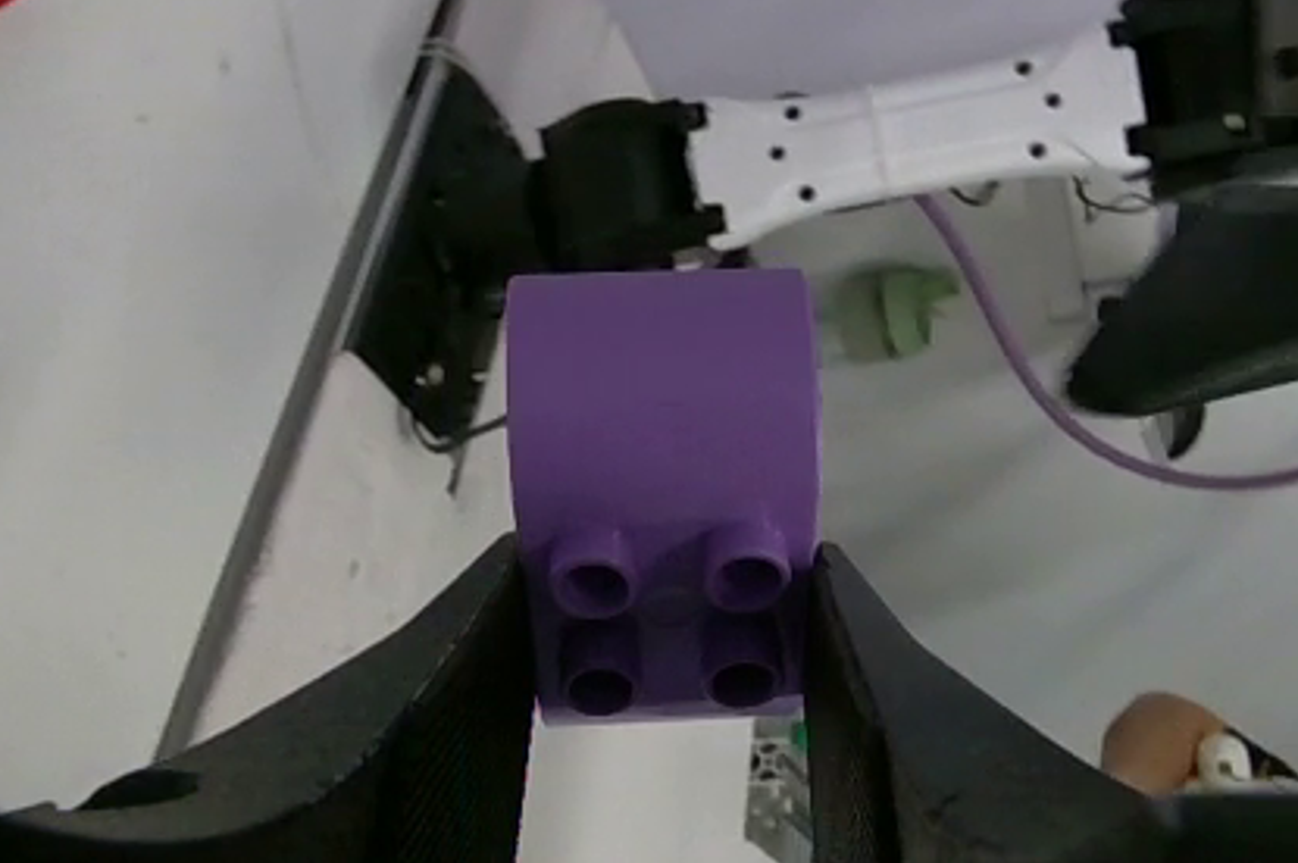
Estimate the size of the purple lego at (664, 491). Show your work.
Physical size ~ 4.9 cm
Edges: (658, 272), (672, 713)
Size in pixels = sqrt((672 - 658)**2 + (713 - 272)**2) = 441 px
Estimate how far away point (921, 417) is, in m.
1.26
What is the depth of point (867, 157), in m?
0.53
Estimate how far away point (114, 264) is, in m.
0.43
